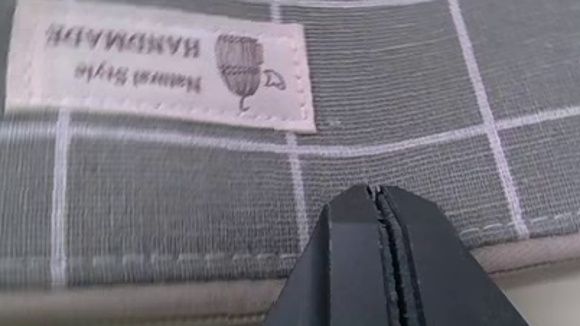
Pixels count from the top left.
the small white label estimated length - 5.3 cm
